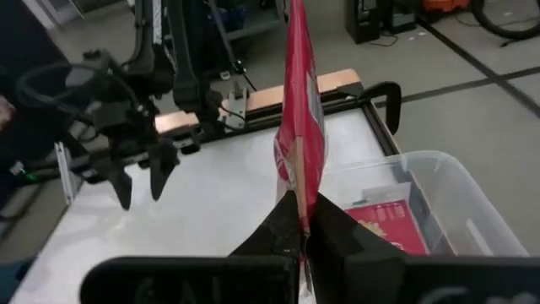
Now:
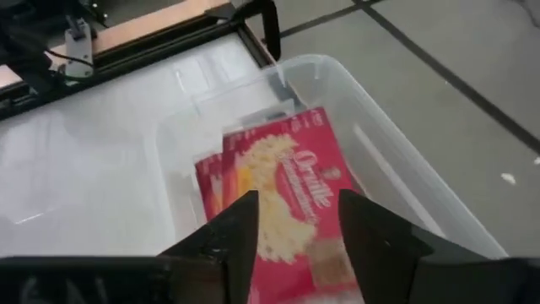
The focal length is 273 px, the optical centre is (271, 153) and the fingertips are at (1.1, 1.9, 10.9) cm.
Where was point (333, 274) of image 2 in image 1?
out of view
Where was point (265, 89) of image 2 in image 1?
[386, 171]
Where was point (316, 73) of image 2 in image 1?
[437, 166]
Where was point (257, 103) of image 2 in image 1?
[378, 180]
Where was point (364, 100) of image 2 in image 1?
[480, 200]
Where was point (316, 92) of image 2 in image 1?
[434, 181]
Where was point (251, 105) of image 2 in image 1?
[372, 181]
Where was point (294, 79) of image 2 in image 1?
[415, 168]
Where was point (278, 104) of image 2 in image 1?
[396, 184]
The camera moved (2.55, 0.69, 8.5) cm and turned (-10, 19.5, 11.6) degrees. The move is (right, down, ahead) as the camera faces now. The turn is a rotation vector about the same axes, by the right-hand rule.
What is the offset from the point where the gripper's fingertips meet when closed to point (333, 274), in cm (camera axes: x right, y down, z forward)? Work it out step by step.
In image 1: out of view, so can't triangulate
Depth by eye ≈ 16.0 cm
Right of the camera = (x - centre x) × depth / focal length = (333 - 271) × 16.0 / 273 = 3.6 cm
Down from the camera = (y - centre y) × depth / focal length = (274 - 153) × 16.0 / 273 = 7.1 cm
From the fingertips = (right, down, depth) - fingertips = (3.6, 7.1, 16.0) - (1.1, 1.9, 10.9) = (2.5, 5.2, 5.1) cm
Between the fingers? no
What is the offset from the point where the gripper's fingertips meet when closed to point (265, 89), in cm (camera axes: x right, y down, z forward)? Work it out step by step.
In image 1: (386, 171)
Lens distortion: small
Corrected for the turn = (386, 171) rotated by (10, -19.5, -11.6) degrees = (284, 111)
Disparity in y = 111 - 89 = 22 px
Pixels from centre = 111 - 153 = -42 px
Depth = (focal length × move down - pixels from centre × move ahead) / disparity = (273 × 0.69 - (-42) × 8.5) / 22 = (188.37 - (-357)) / 22 = 545.37 / 22 = 24.8 cm
Right of the camera = (x - centre x) × depth / focal length = (265 - 271) × 24.8 / 273 = -0.5 cm
Down from the camera = (y - centre y) × depth / focal length = (89 - 153) × 24.8 / 273 = -5.8 cm
From the fingertips = (right, down, depth) - fingertips = (-0.5, -5.8, 24.8) - (1.1, 1.9, 10.9) = (-1.6, -7.7, 13.9) cm
Between the fingers? no
